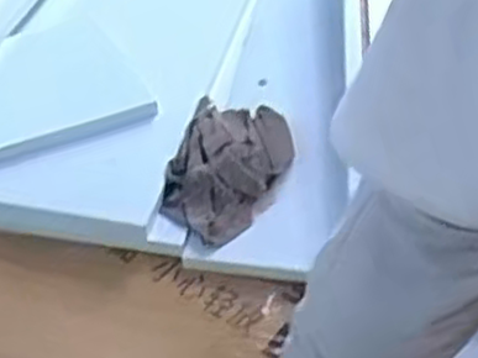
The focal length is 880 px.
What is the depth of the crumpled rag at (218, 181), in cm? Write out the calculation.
Edge pixels: (269, 106), (200, 241)
Physical size ≈ 15.9 cm
Apparent size = √((269 - 200)² + (241 - 106)²) = 152 px
Depth = focal length × physical size / apparent size = 880 × 15.9 / 152 = 92.1 cm
